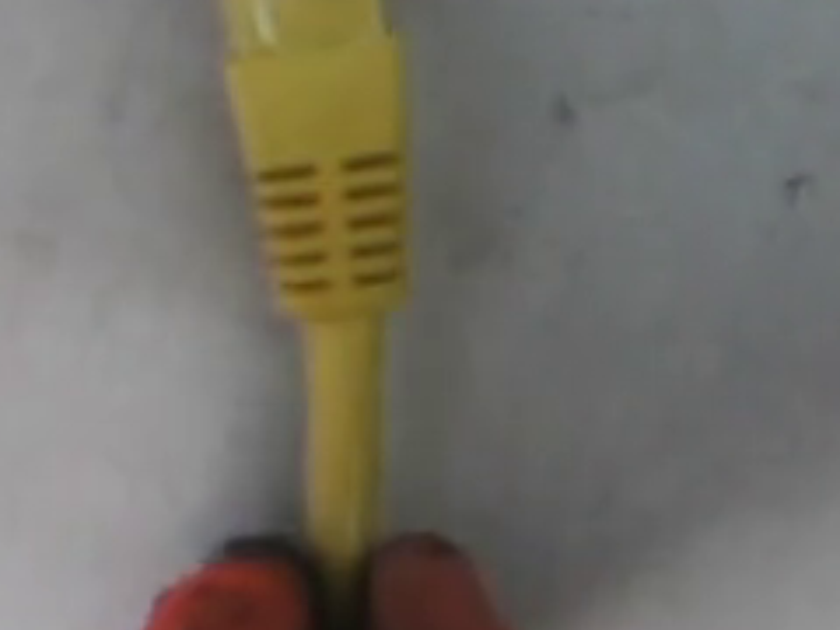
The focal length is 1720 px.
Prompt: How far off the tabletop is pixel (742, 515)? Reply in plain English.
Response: Its height is 0.0 inches.

